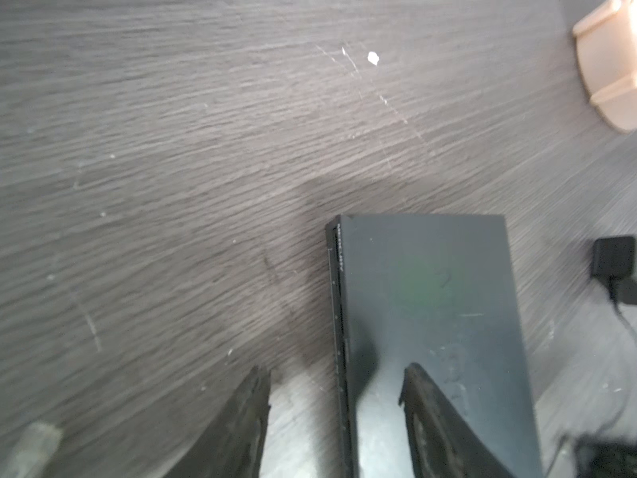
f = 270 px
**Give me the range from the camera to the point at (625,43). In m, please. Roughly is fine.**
Roughly 0.21 metres.

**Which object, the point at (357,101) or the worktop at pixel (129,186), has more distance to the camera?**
The point at (357,101) is the farther one.

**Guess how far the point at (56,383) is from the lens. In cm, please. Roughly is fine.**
Maybe 9 centimetres.

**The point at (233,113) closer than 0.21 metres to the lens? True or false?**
true

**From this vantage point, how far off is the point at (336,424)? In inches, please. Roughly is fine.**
Roughly 5 inches.

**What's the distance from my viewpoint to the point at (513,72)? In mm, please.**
Roughly 205 millimetres from the viewpoint.

